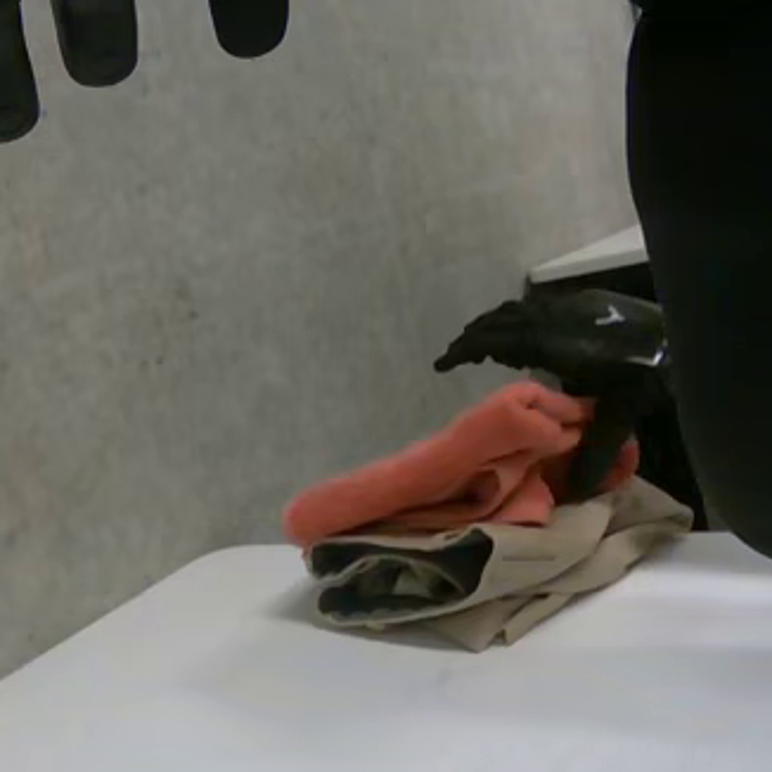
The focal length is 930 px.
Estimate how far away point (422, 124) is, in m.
1.478
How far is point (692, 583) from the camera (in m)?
0.605
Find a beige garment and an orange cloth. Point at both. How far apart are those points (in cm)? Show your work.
Beige garment: pixel (477, 581), depth ≈ 58.0 cm
Orange cloth: pixel (493, 467), depth ≈ 58.7 cm
Offset across the image ≈ 7.2 cm
Depth offset = 58.7 - 58.0 = 0.7 cm
Total distance = √(offset across the image² + depth offset²) = √(7.2² + 0.7²) = 7.2 cm
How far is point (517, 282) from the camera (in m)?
1.710
